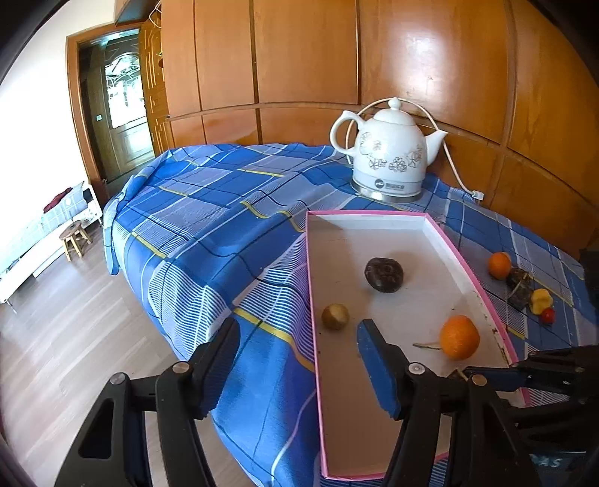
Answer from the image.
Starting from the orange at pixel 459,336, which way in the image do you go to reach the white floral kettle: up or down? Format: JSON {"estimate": "up"}
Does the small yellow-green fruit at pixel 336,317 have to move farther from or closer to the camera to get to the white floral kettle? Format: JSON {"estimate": "farther"}
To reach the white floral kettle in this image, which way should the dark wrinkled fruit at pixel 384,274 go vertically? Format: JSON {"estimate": "up"}
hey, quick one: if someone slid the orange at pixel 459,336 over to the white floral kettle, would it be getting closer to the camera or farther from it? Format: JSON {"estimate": "farther"}
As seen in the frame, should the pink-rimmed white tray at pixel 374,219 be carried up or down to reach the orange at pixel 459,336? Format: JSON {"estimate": "down"}
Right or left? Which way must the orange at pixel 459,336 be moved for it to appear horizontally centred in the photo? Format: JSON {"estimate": "left"}
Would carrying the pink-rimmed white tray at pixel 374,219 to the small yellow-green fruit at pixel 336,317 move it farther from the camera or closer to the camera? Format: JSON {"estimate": "closer"}
